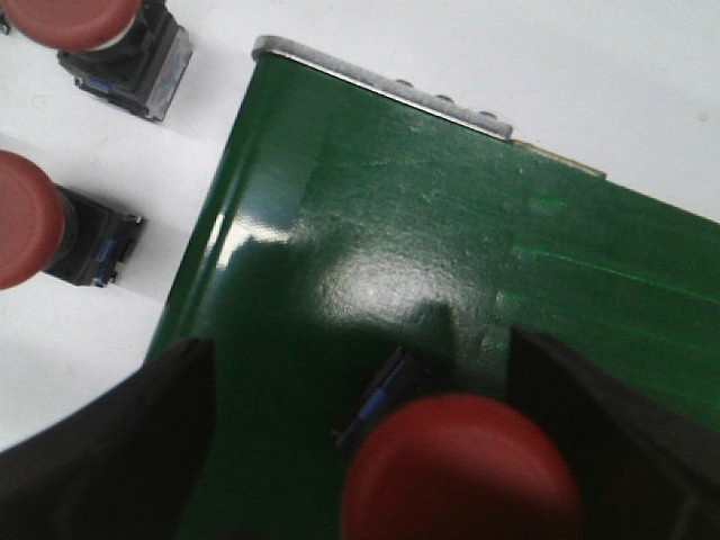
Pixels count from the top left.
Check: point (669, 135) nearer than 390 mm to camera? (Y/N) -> Y
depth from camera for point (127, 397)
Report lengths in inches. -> 3.4
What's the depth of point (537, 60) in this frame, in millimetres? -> 243
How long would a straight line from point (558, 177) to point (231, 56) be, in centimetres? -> 14.2
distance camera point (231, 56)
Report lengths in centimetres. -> 23.0
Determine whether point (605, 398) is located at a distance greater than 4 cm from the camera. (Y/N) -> Y
